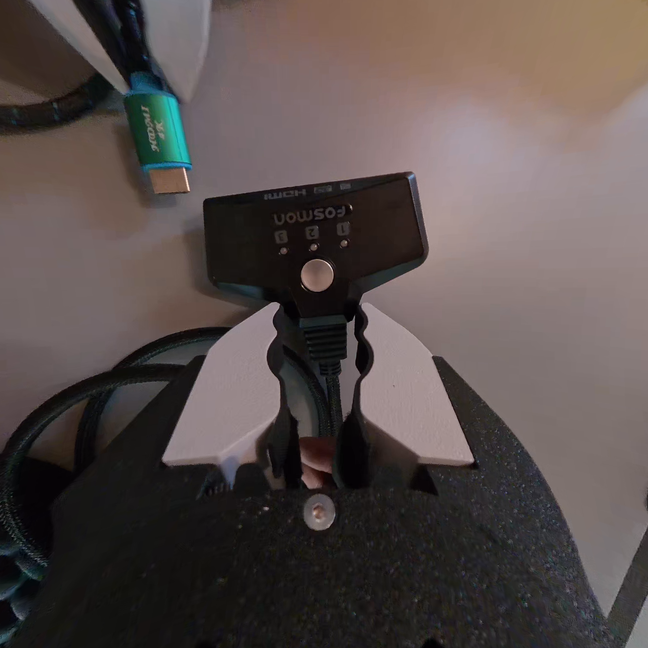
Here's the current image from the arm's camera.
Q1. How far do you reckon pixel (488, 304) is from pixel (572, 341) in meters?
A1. 0.082

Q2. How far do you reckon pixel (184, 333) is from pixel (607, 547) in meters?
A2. 0.398

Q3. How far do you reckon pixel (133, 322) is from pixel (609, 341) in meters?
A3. 0.324

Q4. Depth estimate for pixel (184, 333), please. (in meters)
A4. 0.136

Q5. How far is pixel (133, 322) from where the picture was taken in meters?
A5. 0.133

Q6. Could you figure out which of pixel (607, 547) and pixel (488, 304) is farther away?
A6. pixel (607, 547)

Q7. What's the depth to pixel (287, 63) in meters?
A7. 0.133

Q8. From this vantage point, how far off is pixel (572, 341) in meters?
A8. 0.201

